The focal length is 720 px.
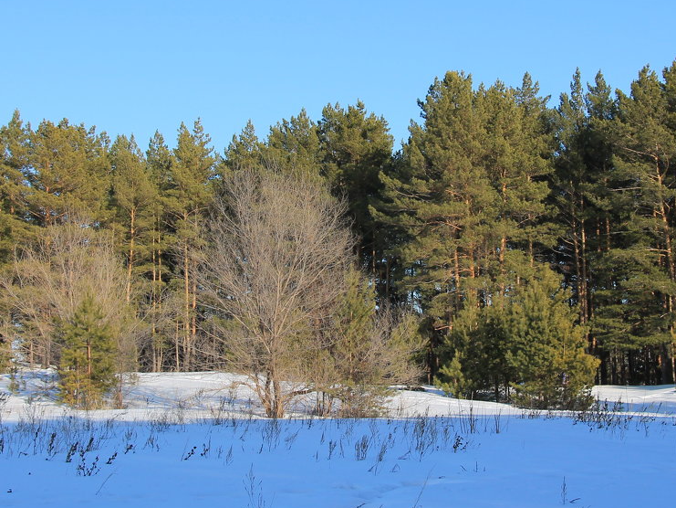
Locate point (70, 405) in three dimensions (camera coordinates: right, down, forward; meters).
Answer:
(-7.81, 4.41, 21.46)

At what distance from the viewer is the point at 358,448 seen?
8531mm

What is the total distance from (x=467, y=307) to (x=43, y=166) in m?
24.3

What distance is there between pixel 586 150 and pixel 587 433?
30.2m

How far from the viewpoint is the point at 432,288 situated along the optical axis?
34.6 meters

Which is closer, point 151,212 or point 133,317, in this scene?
point 133,317

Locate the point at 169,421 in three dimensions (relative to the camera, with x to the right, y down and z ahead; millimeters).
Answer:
(-3404, 3374, 14772)

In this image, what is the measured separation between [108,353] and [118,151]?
1045 inches

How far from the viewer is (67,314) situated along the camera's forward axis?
26.9 m

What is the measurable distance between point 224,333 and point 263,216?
495 cm

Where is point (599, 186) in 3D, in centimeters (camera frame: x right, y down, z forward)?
(1290, -330, 3503)

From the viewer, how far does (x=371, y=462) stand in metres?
7.85

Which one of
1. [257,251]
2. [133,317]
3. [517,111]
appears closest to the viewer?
[257,251]

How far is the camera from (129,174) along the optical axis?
40886mm

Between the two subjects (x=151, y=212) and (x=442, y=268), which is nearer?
(x=442, y=268)

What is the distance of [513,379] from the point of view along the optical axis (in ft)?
81.4

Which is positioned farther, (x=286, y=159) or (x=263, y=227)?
(x=286, y=159)

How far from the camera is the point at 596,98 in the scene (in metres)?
38.9

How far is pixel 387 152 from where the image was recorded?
41342mm

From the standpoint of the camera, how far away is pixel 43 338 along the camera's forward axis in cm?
3018

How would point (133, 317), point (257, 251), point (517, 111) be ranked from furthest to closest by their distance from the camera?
point (517, 111)
point (133, 317)
point (257, 251)

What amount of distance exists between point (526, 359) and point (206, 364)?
11116 mm

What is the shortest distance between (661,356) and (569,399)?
18.1 meters
